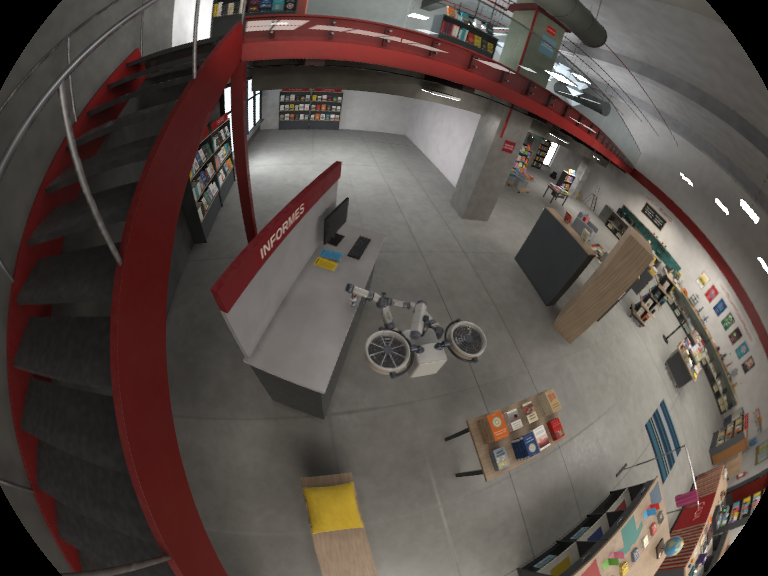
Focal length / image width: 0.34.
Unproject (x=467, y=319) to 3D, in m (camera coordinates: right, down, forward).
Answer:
(1.239, 0.467, 3.711)

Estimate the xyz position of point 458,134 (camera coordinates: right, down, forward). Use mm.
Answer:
(2117, -4363, 6310)

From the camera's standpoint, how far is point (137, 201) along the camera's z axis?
750 millimetres

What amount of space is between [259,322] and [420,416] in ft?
6.55

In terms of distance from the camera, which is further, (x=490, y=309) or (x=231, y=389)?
(x=490, y=309)

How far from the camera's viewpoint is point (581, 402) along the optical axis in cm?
297.9

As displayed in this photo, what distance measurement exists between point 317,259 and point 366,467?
2129 millimetres

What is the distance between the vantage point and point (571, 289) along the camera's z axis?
4.82 m

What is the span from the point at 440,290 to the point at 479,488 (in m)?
2.87

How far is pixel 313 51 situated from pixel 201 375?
3790 millimetres

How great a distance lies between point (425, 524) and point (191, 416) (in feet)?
8.89

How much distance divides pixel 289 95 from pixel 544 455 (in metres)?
12.18

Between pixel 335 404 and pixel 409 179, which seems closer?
pixel 335 404

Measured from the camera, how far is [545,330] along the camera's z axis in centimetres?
385.0

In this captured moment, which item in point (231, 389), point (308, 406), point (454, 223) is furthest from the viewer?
point (454, 223)

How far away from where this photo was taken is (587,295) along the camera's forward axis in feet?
10.61

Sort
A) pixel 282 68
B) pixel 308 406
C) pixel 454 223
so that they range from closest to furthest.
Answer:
pixel 308 406 < pixel 282 68 < pixel 454 223

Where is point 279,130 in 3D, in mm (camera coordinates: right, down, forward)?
(-4079, -6148, 8314)

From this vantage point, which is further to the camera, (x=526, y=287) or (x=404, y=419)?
(x=526, y=287)

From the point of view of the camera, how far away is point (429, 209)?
5.66 meters

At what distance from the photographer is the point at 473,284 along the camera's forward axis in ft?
13.94

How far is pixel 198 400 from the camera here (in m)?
2.20

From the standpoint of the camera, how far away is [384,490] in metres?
2.04
